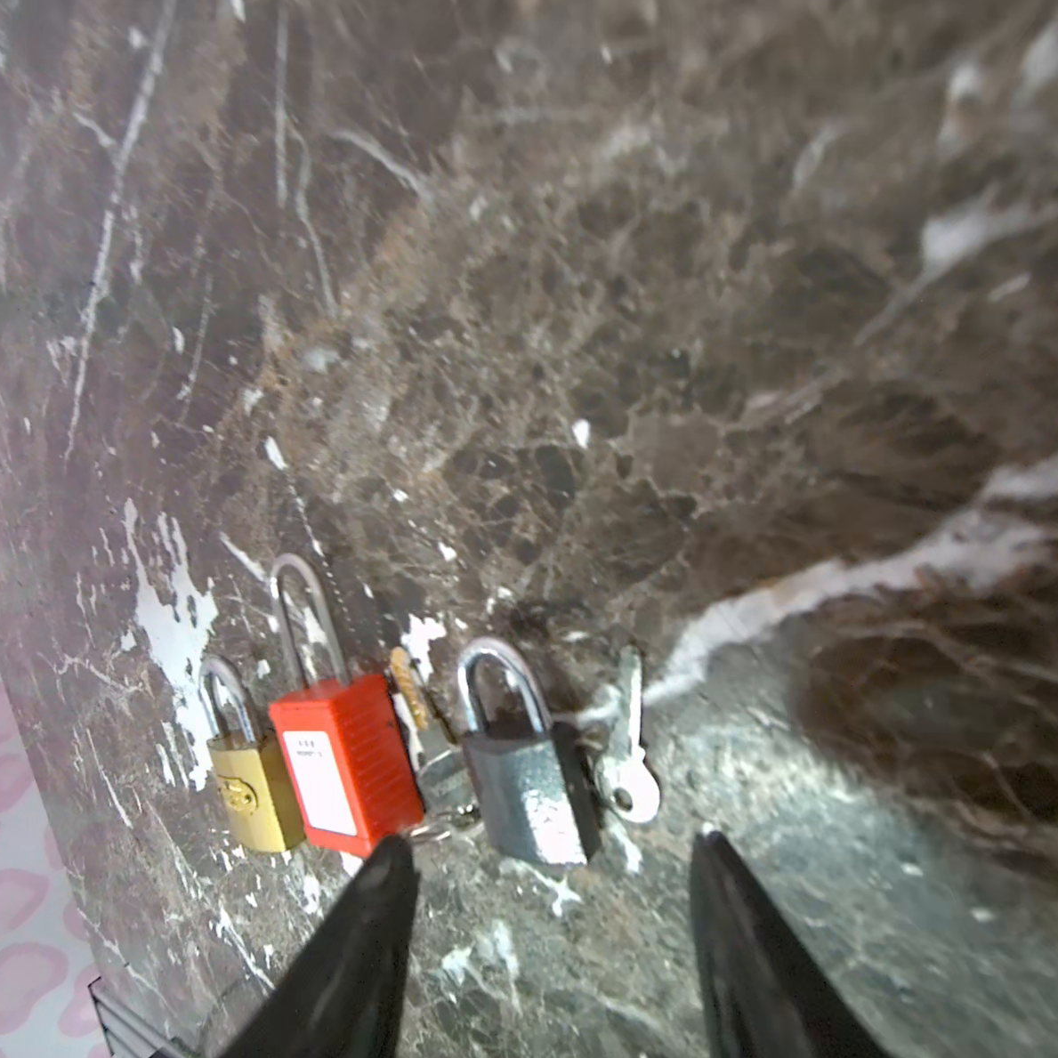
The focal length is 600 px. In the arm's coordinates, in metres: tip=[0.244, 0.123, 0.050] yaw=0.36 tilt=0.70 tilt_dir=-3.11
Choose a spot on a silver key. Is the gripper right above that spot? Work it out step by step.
Silver key: at (630, 739)
Going straight down, the gripper lands at: (665, 740)
Error right in the picture ≈ -0.008 m
Error up in the picture ≈ -0.004 m
Picture right, in the arm's axes = (cos(yaw), sin(yaw)) = (cos(0.36), sin(0.36)) = (0.936, 0.352)
Picture up, in the arm's axes = (-sin(yaw), cos(yaw)) = (-0.352, 0.936)
Move = error right × picture right + error up × picture up = -0.008 × (0.936, 0.352) + (-0.004) × (-0.352, 0.936) = (-0.006, -0.007) m
Goal = tip + move = (0.244, 0.123) + (-0.006, -0.007) = (0.238, 0.116) m
Distance to move = √((-0.006)² + (-0.007)²) = 0.009 m
Lined up (within 0.02 m)? 0.009 < 0.02, so yes
